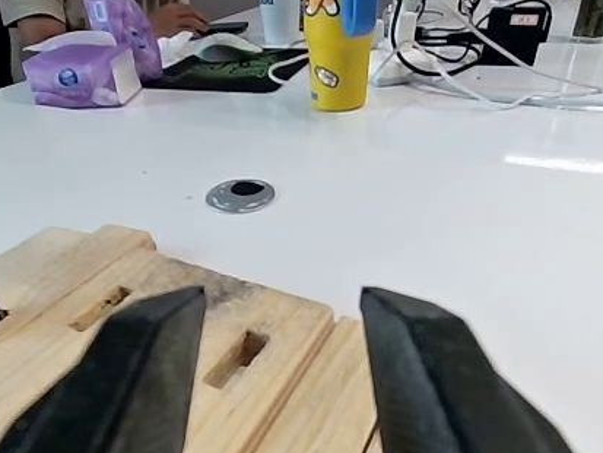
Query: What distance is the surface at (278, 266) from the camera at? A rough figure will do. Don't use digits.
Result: Twenty-nine centimetres
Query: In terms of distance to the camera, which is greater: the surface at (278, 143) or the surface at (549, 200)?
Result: The surface at (278, 143)
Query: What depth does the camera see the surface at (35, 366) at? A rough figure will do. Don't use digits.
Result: Nineteen centimetres
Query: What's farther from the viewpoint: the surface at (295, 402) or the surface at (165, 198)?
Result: The surface at (165, 198)
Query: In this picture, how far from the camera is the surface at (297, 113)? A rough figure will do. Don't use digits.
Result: Fifty-six centimetres
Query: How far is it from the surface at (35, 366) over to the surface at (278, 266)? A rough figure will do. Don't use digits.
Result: Fifteen centimetres
